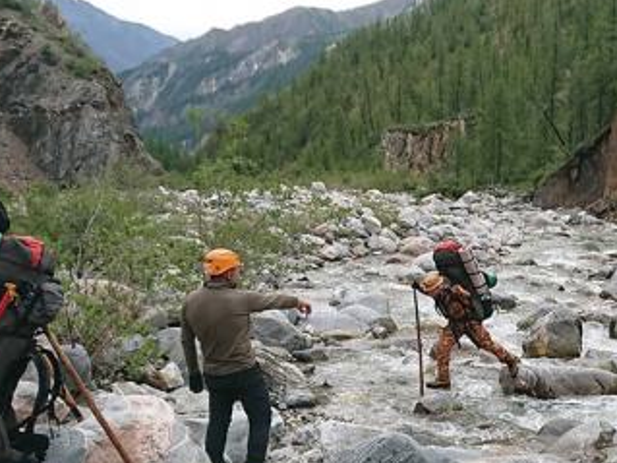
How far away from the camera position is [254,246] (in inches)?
625

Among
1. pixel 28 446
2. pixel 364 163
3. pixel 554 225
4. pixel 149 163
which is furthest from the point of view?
pixel 364 163

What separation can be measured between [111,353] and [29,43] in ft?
154

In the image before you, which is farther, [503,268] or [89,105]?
[89,105]

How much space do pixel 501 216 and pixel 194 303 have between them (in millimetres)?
33131

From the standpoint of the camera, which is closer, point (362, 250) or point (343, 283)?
point (343, 283)

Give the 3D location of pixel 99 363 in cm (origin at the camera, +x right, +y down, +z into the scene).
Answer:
(-238, 155, 945)

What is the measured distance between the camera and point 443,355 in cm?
1061

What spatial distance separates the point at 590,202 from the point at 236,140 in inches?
1169

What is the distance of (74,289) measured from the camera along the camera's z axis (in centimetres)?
967

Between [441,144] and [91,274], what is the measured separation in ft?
216

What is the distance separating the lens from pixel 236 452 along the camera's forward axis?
25.2 ft

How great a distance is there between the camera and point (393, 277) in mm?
19356

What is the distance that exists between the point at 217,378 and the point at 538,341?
696 centimetres

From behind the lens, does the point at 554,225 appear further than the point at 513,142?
No

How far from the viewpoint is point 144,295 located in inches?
479

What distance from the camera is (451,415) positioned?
9.59 metres

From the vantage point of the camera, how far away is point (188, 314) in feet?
22.8

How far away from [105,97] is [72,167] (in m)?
5.85

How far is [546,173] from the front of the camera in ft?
170

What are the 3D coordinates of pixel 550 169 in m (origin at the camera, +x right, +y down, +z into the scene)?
(17.04, -4.40, 51.79)

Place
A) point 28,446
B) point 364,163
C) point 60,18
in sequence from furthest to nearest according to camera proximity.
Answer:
point 364,163 → point 60,18 → point 28,446

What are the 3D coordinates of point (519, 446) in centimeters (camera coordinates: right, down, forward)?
(244, 249, 846)
